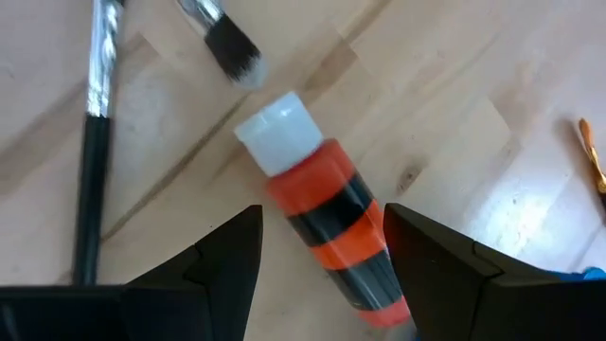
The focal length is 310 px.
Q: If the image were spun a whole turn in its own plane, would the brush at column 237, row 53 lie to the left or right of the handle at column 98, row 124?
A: right
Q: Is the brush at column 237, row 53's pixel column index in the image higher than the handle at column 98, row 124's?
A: yes
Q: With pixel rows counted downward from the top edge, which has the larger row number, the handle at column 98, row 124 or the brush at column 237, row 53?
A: the handle
